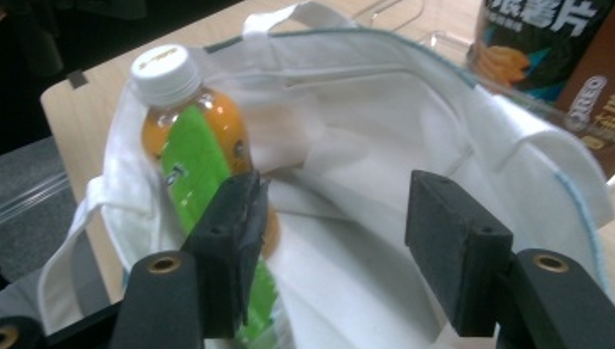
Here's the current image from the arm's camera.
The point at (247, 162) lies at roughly 22.5 cm from the camera.
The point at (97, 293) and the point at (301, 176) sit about 19.7 cm from each other.
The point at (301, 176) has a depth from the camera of 32.2 cm.
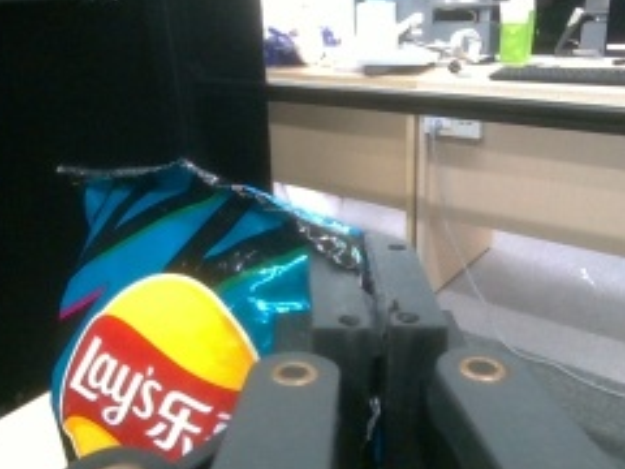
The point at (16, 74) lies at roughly 120.5 cm from the camera.
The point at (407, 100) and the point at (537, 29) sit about 106.3 cm from each other.
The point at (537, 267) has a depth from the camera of 210.5 cm.
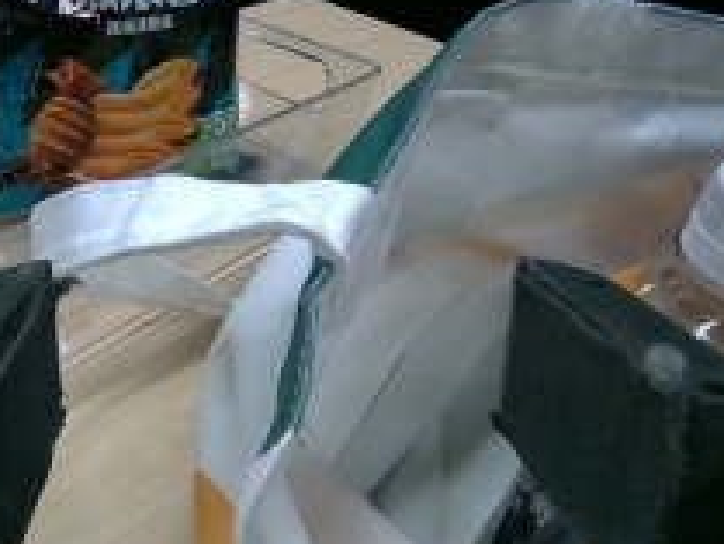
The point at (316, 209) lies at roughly 16.6 cm from the camera.
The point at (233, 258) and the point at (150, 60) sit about 10.3 cm from each other.
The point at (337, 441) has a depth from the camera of 28.7 cm.
